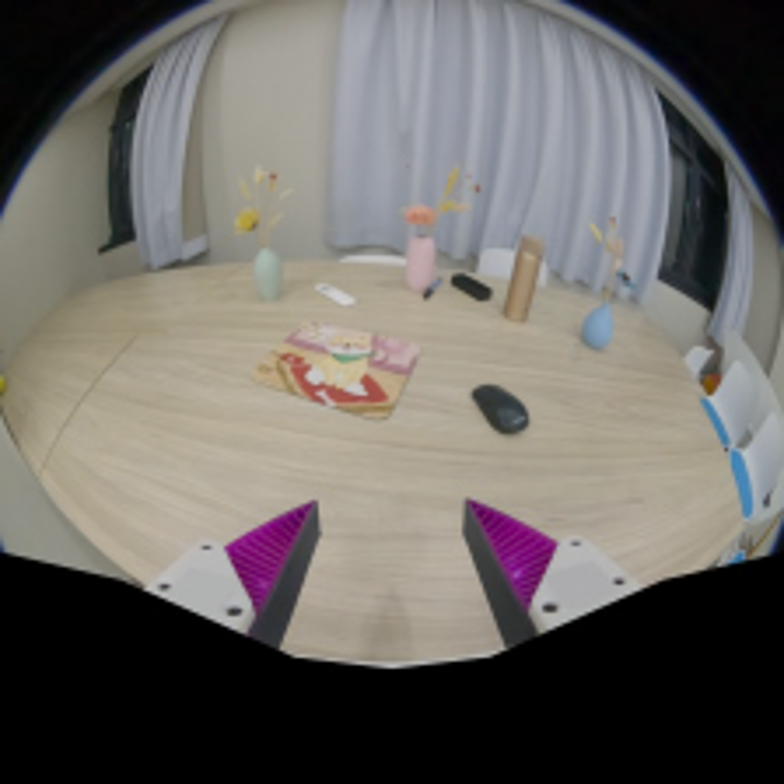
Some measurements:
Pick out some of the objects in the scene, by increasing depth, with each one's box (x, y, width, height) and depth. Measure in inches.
- black computer mouse: [472, 385, 56, 49]; 16.9 in
- colorful cartoon mouse pad: [256, 322, 164, 98]; 20.5 in
- brown cylindrical bottle: [504, 238, 38, 84]; 23.0 in
- blue vase: [581, 301, 31, 49]; 23.8 in
- green vase: [252, 248, 32, 53]; 24.9 in
- pink vase: [406, 238, 32, 56]; 27.3 in
- white remote control: [315, 284, 42, 20]; 28.6 in
- white chair: [476, 248, 74, 39]; 47.8 in

